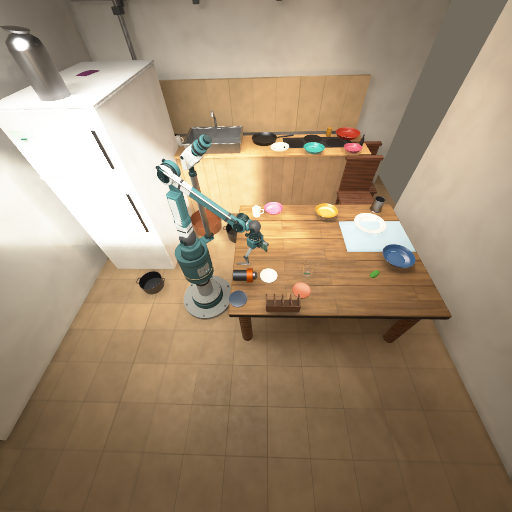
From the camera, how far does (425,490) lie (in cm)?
165.3

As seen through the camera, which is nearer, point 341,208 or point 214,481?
point 214,481

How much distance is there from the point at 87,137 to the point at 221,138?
73.02 inches

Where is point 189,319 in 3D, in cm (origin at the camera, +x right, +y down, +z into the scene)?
(-73.4, 70.0, 253.6)

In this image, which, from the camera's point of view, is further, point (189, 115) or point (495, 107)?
point (189, 115)

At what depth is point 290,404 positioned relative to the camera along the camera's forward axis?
200.7cm

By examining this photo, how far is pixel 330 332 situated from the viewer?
7.874ft

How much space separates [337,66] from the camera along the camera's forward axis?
2836mm

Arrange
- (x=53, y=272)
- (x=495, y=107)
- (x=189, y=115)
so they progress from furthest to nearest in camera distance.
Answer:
(x=189, y=115) > (x=53, y=272) > (x=495, y=107)

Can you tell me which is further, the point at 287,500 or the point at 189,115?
the point at 189,115

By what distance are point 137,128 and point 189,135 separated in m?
1.062

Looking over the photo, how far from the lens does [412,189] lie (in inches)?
109.95

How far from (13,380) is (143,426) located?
3.869 ft

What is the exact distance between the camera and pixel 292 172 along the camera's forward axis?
10.101ft

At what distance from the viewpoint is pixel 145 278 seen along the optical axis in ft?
9.257

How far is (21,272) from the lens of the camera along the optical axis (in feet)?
6.632

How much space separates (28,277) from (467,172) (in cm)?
404.2

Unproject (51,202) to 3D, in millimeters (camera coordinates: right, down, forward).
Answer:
(-2050, -536, 2305)

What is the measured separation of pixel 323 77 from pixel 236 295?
2869 mm

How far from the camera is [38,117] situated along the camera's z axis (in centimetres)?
160.7

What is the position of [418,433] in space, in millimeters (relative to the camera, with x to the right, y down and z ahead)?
(1313, 1434, 1857)

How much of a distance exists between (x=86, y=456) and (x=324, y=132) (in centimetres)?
447.3

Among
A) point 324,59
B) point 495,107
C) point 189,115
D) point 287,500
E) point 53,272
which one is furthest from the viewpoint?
point 189,115
